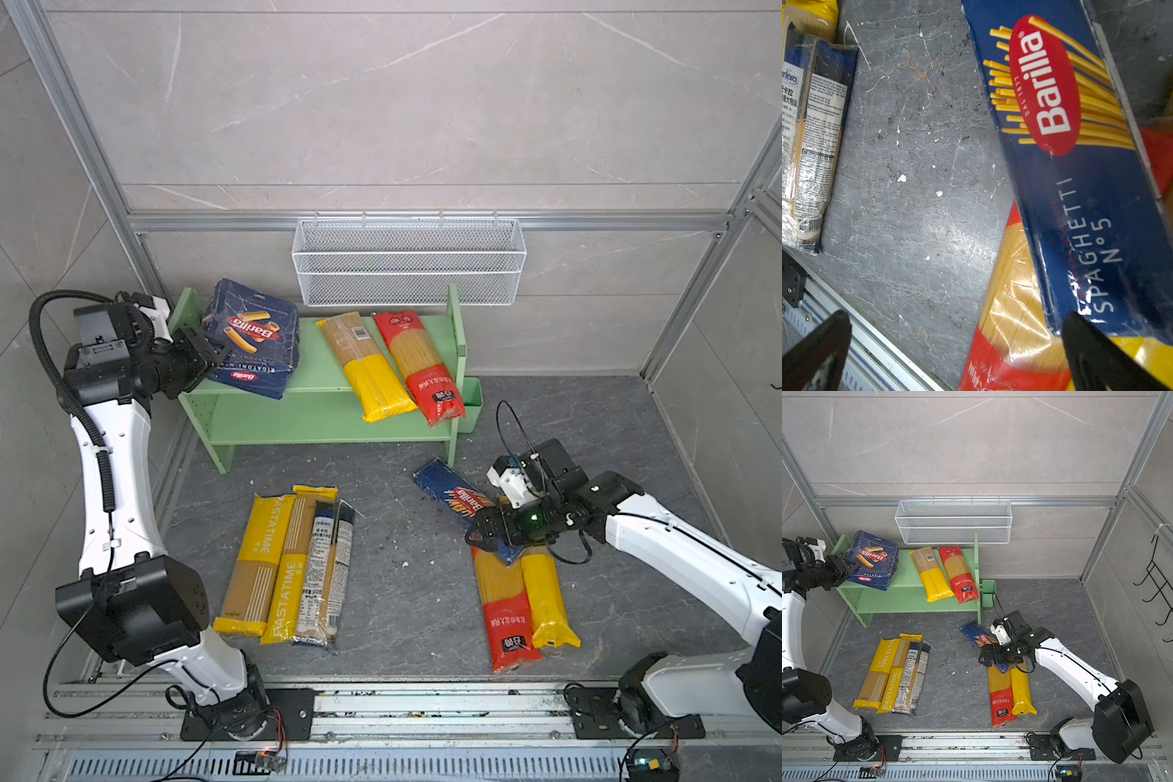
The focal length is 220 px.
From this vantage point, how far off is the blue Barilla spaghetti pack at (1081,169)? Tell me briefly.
About 121mm from the camera.
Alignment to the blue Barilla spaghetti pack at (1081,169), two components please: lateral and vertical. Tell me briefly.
I'd say 66mm right and 46mm up.
